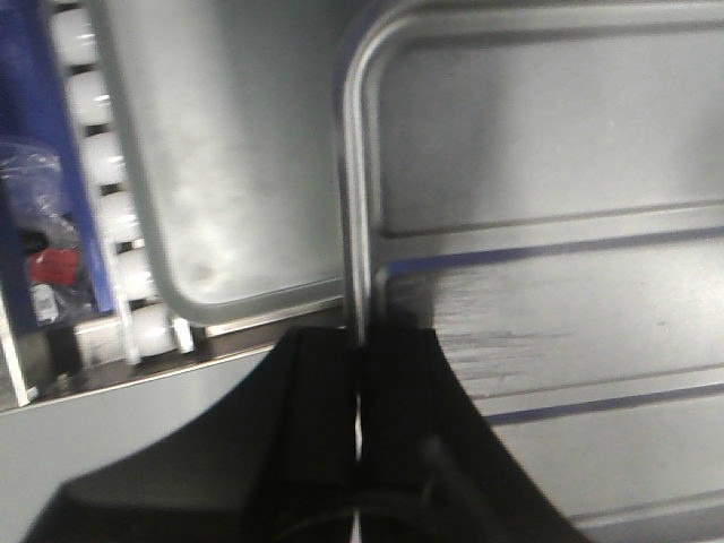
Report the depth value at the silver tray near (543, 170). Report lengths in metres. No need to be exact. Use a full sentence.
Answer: Measured from the camera, the silver tray near (543, 170) is 0.11 m away.
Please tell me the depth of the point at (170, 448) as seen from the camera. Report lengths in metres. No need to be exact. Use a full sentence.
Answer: In this image, the depth of the point at (170, 448) is roughly 0.07 m.
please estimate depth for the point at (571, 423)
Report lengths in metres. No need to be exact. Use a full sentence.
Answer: From the viewpoint of this photo, the point at (571, 423) is 0.14 m away.
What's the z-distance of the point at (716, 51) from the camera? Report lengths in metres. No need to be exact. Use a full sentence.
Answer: From where the picture was taken, the point at (716, 51) is about 0.12 m away.
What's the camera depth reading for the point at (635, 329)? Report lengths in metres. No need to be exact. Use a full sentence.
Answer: Measured from the camera, the point at (635, 329) is 0.13 m away.
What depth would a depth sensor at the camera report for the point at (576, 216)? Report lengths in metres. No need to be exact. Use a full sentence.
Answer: In this image, the depth of the point at (576, 216) is roughly 0.12 m.
